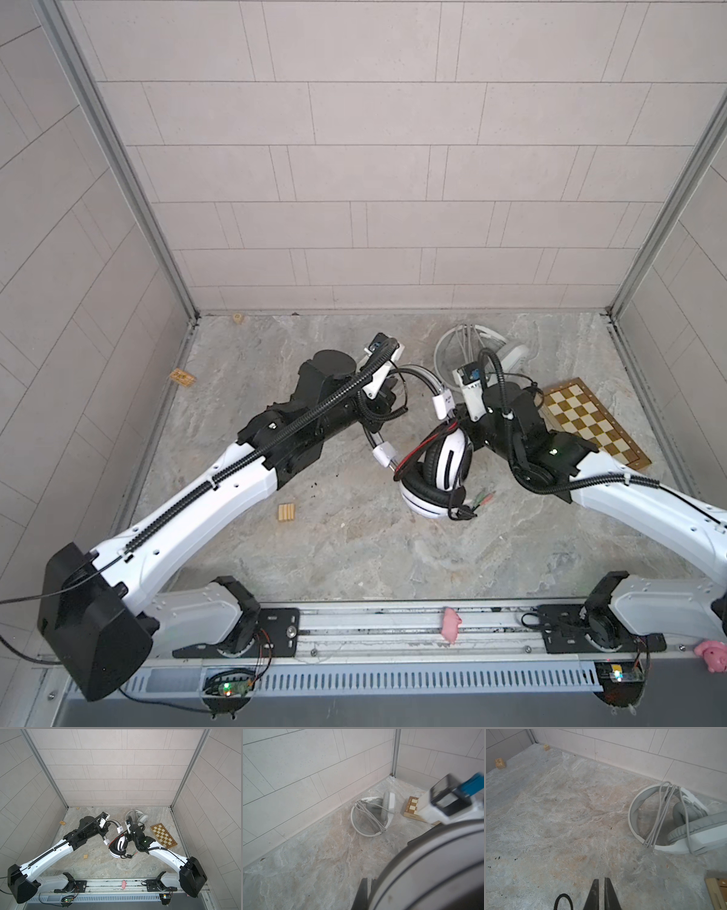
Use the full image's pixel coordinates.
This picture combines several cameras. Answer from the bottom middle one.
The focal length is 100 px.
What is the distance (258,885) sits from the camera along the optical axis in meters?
0.378

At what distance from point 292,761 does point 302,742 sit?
7.1cm

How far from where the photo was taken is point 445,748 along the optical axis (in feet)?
1.653

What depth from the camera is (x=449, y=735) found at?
0.472 m

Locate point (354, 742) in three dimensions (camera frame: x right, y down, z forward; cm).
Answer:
(-4.1, -34.5, 50.8)

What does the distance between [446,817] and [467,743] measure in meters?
0.570

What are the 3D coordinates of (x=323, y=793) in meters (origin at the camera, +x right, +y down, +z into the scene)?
(-0.202, -0.122, 0.532)

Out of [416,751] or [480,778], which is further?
[416,751]

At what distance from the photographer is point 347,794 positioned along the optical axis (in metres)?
0.630

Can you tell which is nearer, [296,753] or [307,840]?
[296,753]

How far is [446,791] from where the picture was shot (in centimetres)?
10.4

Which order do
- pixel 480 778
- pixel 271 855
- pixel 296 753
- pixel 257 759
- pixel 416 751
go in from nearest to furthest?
pixel 480 778 → pixel 257 759 → pixel 296 753 → pixel 271 855 → pixel 416 751

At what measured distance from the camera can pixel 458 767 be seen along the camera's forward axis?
498 mm

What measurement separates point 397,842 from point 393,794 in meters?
0.186

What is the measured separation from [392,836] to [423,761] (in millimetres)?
485

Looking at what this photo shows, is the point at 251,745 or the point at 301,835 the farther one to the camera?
the point at 301,835

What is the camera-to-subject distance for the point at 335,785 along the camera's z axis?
1.805 ft

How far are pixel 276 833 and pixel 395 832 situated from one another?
0.539 m

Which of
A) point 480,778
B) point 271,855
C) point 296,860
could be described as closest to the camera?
point 480,778

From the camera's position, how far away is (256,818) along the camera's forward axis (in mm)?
403

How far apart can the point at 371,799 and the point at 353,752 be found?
254 mm

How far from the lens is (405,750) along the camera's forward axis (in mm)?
658

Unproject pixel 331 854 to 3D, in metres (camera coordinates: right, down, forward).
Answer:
(-0.131, 0.137, 0.420)
